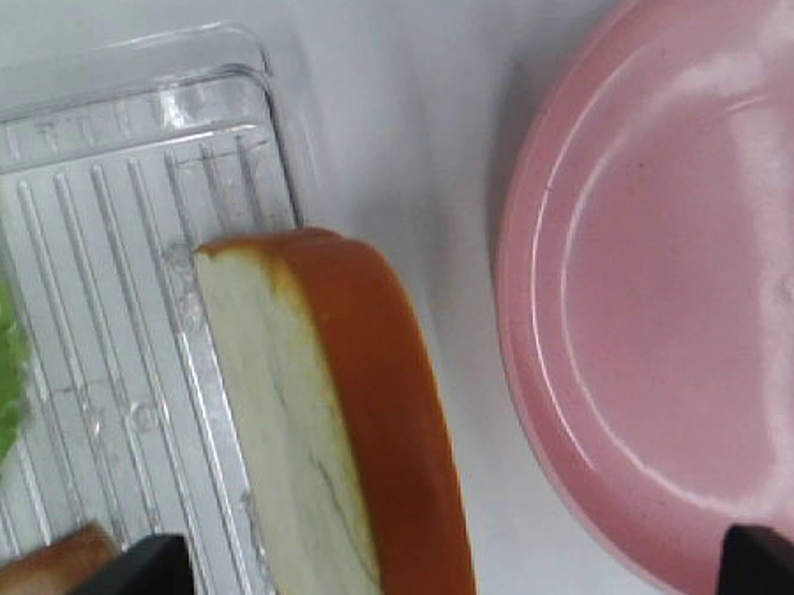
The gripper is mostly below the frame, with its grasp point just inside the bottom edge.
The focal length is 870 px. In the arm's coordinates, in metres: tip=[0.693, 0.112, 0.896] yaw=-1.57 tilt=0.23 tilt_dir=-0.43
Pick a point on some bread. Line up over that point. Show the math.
Bread: at (313, 325)
Going straight down, the gripper lands at: (431, 515)
Error right in the picture: about -0.021 m
Error up in the picture: about 0.032 m
Picture right, in the arm's axes = (cos(yaw), sin(yaw)) = (cos(-1.57), sin(-1.57)) = (0.001, -1.000)
Picture up, in the arm's axes = (-sin(yaw), cos(yaw)) = (1.000, 0.001)
Move = error right * picture right + error up * picture up = -0.021 * (0.001, -1.000) + 0.032 * (1.000, 0.001) = (0.032, 0.021) m
Target = tip + move = (0.693, 0.112) + (0.032, 0.021) = (0.725, 0.133) m
Distance to move = sqrt(0.032^2 + 0.021^2) = 0.038 m
Lined up to begin with (within 0.02 m)? 0.038 >= 0.02, so no
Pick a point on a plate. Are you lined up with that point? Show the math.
Plate: at (761, 278)
Going straight down, the gripper lands at: (431, 515)
Error right in the picture: about 0.119 m
Error up in the picture: about 0.036 m
Picture right, in the arm's axes = (cos(yaw), sin(yaw)) = (cos(-1.57), sin(-1.57)) = (0.001, -1.000)
Picture up, in the arm's axes = (-sin(yaw), cos(yaw)) = (1.000, 0.001)
Move = error right * picture right + error up * picture up = 0.119 * (0.001, -1.000) + 0.036 * (1.000, 0.001) = (0.036, -0.119) m
Target = tip + move = (0.693, 0.112) + (0.036, -0.119) = (0.729, -0.007) m
Distance to move = sqrt(0.036^2 + (-0.119)^2) = 0.124 m
Lined up (within 0.02 m)? 0.124 >= 0.02, so no
